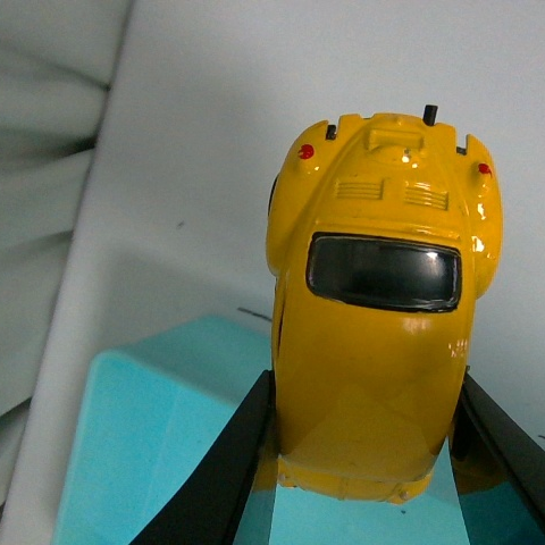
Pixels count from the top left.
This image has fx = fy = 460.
Q1. width of the yellow beetle toy? (Unit: millimeters) Leave out the unit.
A1. 35

Q2. Camera-to-yellow beetle toy range? (Unit: millimeters) Leave out the unit.
A2. 78

Q3. What size is the yellow beetle toy along its longest edge? (Unit: millimeters) Leave out the unit.
A3. 77

